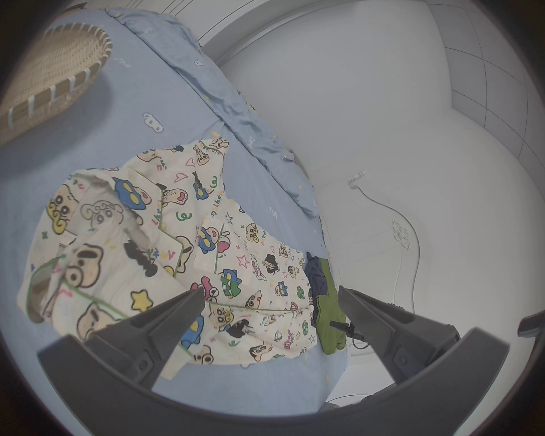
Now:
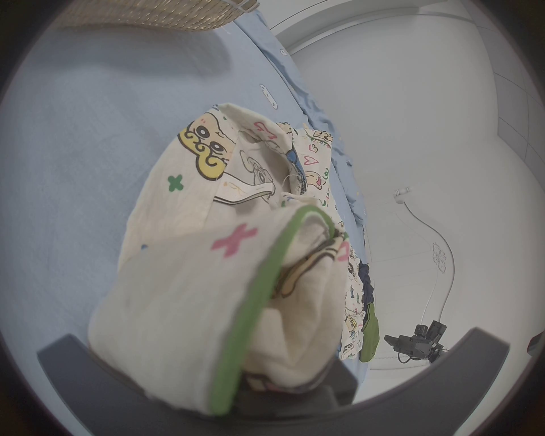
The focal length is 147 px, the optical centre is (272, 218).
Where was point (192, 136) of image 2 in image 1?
[52, 206]
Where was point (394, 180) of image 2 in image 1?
[347, 166]
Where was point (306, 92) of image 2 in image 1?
[222, 98]
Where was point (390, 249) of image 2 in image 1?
[350, 235]
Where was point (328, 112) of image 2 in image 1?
[273, 111]
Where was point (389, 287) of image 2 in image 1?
[353, 272]
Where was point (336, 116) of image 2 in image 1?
[281, 113]
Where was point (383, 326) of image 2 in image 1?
hidden
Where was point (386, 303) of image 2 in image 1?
[354, 288]
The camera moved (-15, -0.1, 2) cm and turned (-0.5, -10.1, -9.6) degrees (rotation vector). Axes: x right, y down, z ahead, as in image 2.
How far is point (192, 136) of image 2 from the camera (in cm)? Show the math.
Same point in image 1: (52, 206)
Lens distortion: too large to triangulate
Estimated depth ≈ 6.8 cm
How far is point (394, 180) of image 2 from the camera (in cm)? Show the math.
Same point in image 1: (347, 166)
Lens distortion: too large to triangulate
Estimated depth ≈ 123.7 cm
